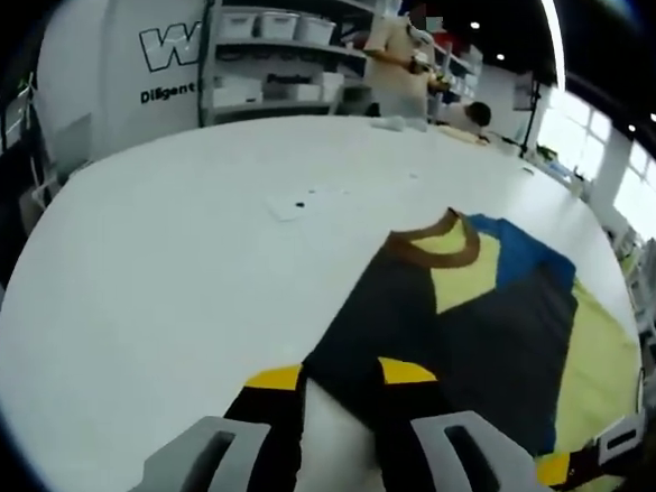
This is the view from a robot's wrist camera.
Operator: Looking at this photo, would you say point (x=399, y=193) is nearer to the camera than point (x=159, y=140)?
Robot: Yes
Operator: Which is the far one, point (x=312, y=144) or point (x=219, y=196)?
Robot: Point (x=312, y=144)
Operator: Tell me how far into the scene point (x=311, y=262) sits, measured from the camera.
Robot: 19.0 cm
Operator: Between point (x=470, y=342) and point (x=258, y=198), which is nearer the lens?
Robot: Point (x=470, y=342)
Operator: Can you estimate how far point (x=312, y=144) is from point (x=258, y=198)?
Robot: 26.4 cm
